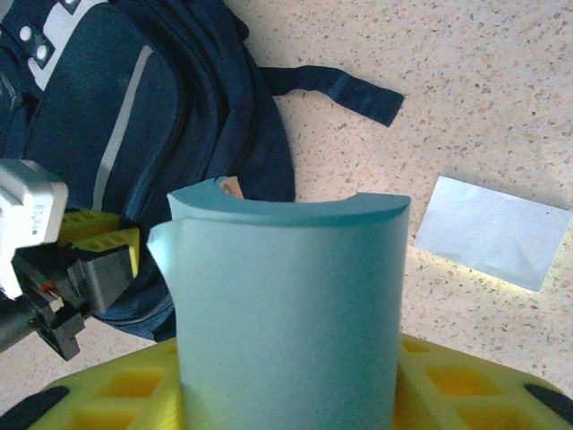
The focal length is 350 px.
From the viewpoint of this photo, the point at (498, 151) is 22.7 cm away.
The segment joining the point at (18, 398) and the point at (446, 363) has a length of 65.8 cm.
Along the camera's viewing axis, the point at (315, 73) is 28.7 cm out.
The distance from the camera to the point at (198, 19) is 26.7 cm.
